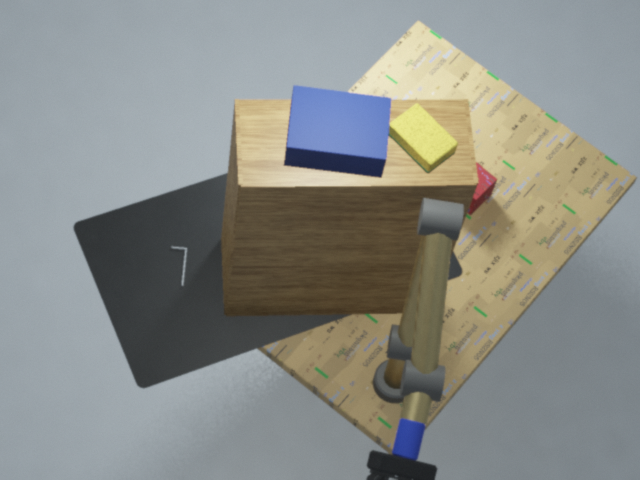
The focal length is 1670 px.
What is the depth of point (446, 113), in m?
2.883
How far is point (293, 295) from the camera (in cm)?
316.7
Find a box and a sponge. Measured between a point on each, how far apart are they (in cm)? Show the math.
Box: at (338, 131), depth ≈ 277.1 cm
Sponge: at (422, 138), depth ≈ 281.5 cm
Offset in the image plane ≈ 14.2 cm
Depth offset = 281.5 − 277.1 = 4.4 cm
Straight-line distance = √(offset in the image plane² + depth offset²) = √(14.2² + 4.4²) = 14.9 cm
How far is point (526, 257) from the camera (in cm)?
335.7
